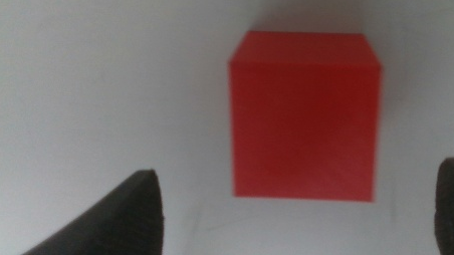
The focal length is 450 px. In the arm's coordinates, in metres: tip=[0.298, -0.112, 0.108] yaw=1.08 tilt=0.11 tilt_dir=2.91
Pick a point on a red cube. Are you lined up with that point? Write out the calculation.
Red cube: pixel (305, 115)
Where the gripper would land: (306, 152)
Offset right in the image ≈ 0.000 m
Offset up in the image ≈ 0.013 m
Image right, in the arm's axes = (cos(yaw), sin(yaw)) = (cos(1.08), sin(1.08)) = (0.471, 0.882)
Image up, in the arm's axes = (-sin(yaw), cos(yaw)) = (-0.882, 0.471)
Move = offset right · image right + offset up · image up = 0.000 · (0.471, 0.882) + 0.013 · (-0.882, 0.471) = (-0.011, 0.006) m
Target = tip + move = (0.298, -0.112) + (-0.011, 0.006) = (0.287, -0.106) m
Distance to move = √((-0.011)² + 0.006²) = 0.013 m
Lined up (within 0.02 m)? 0.013 < 0.02, so yes
